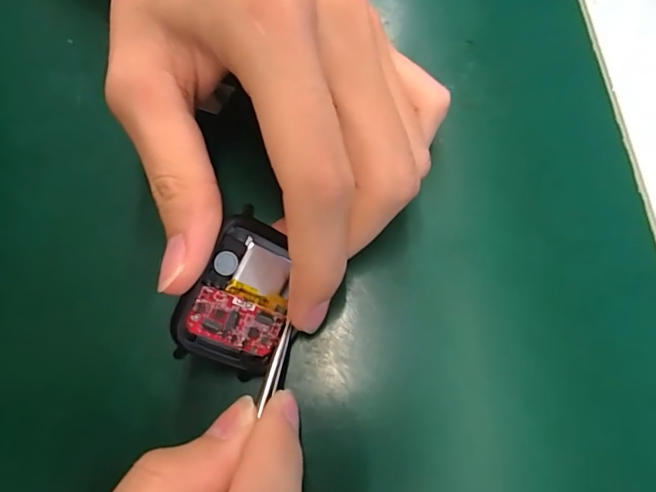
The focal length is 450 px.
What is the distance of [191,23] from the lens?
12.2 cm

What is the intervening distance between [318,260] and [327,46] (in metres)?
0.06

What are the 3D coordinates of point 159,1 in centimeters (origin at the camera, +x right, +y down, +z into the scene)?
(-4.9, -7.1, 12.9)

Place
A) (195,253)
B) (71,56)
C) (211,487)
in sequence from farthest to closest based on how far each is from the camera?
1. (71,56)
2. (195,253)
3. (211,487)

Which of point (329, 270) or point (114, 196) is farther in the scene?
point (114, 196)

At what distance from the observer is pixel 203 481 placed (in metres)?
0.10

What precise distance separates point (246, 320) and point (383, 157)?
64 mm

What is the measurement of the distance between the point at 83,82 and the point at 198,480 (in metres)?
0.18

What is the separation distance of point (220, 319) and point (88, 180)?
0.09 meters

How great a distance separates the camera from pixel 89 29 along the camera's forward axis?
20.4 cm

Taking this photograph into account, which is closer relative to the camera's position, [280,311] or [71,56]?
[280,311]

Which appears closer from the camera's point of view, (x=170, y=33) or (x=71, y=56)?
(x=170, y=33)

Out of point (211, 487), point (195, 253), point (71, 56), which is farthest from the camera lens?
point (71, 56)

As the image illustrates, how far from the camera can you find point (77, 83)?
197mm

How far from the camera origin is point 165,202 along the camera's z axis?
0.13 metres

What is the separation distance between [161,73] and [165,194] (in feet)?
0.12

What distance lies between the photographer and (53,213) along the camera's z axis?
175mm

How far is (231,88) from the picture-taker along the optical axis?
0.19 metres

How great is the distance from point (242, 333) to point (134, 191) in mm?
80

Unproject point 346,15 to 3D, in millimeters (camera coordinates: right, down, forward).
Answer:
(5, -62, 122)

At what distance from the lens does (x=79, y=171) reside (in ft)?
0.60

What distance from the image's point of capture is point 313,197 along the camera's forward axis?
0.12 meters

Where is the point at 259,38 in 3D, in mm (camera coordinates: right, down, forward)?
(-17, -50, 109)
